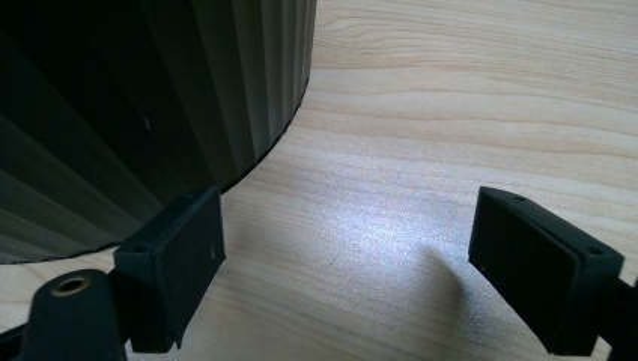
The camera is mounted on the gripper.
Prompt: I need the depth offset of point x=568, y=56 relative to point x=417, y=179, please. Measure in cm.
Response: ~4.0 cm.

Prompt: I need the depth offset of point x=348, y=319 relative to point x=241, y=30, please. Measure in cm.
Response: ~2.4 cm.

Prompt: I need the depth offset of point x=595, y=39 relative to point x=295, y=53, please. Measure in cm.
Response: ~7.7 cm.

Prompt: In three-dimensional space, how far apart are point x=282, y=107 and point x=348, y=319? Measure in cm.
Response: ~6.9 cm.

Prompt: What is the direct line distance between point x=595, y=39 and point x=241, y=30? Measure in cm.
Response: ~19.3 cm.

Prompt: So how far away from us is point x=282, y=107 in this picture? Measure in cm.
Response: ~10.6 cm.

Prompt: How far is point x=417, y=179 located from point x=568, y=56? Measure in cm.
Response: ~11.5 cm.

